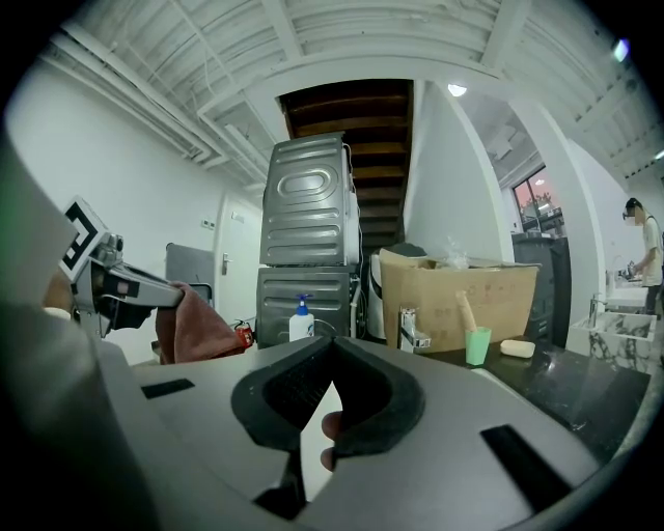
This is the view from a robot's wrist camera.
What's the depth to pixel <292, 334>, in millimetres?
The depth is 375 mm.

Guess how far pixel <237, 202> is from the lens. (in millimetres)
About 2372 mm.

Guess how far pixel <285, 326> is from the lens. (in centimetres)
76.4 cm from the camera.

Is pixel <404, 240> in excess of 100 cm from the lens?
Yes.

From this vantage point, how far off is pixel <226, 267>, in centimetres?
The depth is 215.0 cm.

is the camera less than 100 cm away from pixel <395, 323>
Yes.

